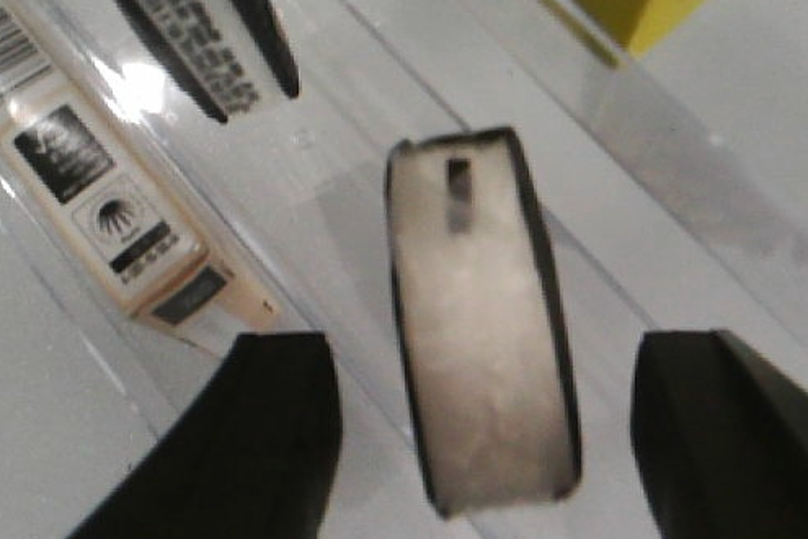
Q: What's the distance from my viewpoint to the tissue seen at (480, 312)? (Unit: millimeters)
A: It's roughly 119 mm from the lens.
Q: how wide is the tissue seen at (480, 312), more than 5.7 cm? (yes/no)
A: No.
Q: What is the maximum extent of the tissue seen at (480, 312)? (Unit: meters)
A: Looks like 0.055 m.
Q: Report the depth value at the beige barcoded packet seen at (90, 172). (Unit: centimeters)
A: The camera is 18.9 cm from the beige barcoded packet seen at (90, 172).
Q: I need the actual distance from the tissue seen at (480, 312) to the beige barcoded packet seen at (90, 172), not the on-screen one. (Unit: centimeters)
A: They're about 11.6 cm apart.
